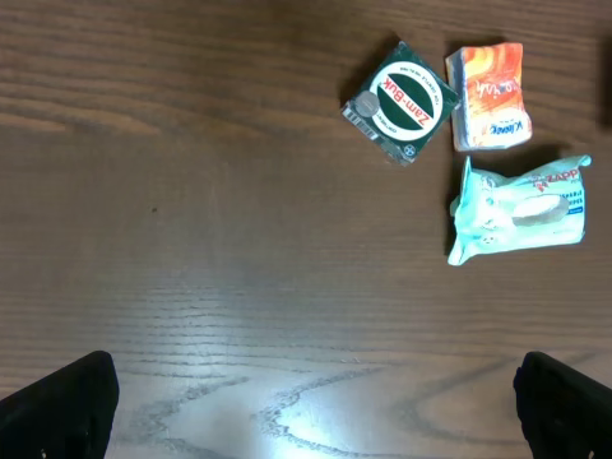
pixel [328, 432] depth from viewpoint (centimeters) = 33
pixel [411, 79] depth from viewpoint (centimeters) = 30
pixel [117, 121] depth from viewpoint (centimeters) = 29
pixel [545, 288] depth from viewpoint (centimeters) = 35
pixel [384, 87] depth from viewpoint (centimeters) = 29
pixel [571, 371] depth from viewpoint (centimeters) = 8
